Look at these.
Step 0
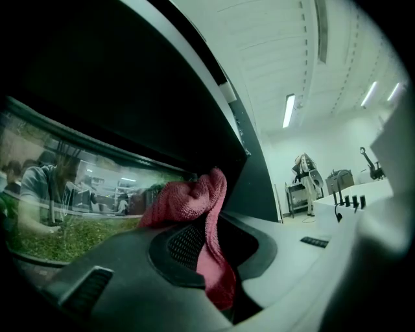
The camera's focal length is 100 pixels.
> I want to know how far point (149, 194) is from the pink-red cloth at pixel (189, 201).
4.1 cm
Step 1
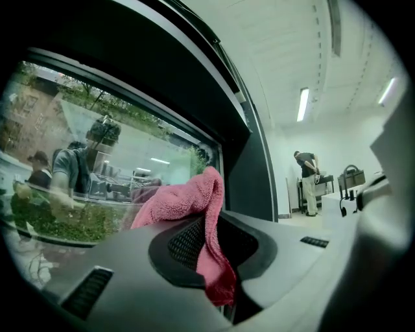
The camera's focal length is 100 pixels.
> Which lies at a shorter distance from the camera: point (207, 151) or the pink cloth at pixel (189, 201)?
the pink cloth at pixel (189, 201)
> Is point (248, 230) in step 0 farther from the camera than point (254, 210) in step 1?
no
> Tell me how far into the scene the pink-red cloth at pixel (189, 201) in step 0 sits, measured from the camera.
8.6 cm
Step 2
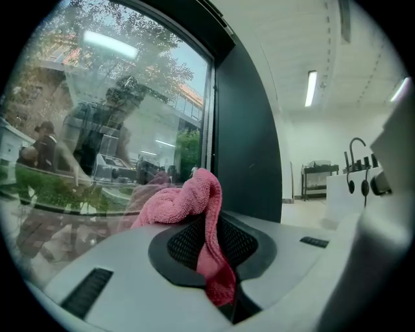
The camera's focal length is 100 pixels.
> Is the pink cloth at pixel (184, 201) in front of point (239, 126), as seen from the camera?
yes
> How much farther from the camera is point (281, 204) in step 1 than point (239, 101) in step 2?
187.5 cm
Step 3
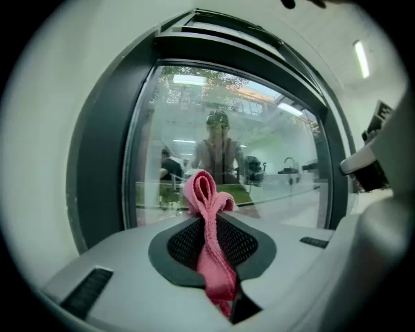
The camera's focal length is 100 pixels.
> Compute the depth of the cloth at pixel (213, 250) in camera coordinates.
8.3 cm
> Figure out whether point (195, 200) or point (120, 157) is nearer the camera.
point (195, 200)
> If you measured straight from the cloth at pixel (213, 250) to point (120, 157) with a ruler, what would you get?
22.2 cm
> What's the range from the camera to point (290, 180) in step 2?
201.7 cm
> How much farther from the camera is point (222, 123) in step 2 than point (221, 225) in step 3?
6.6 cm
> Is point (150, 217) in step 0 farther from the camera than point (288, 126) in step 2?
no
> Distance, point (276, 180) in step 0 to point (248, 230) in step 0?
312.1 cm
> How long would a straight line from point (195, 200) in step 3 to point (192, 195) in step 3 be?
0.7 cm
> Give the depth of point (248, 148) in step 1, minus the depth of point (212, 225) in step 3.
10.7 cm
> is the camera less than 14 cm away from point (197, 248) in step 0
yes
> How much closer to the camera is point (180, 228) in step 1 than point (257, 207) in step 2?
3.2 cm
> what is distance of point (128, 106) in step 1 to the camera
10.7 cm
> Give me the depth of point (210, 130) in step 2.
16.4 cm
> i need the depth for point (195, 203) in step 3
9.5 cm
